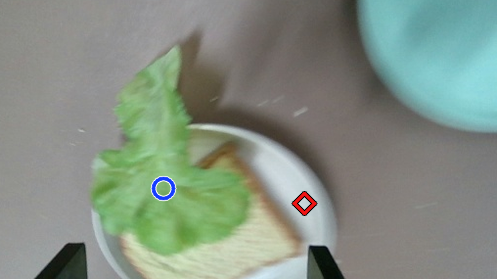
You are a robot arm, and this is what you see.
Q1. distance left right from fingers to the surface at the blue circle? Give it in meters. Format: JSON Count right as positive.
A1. {"right_m": -0.029}

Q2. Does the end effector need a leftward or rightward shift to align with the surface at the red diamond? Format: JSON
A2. {"answer": "right"}

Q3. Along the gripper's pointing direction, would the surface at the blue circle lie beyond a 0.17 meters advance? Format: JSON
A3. {"answer": false}

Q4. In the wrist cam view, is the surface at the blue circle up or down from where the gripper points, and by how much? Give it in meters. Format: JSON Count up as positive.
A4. {"up_m": 0.003}

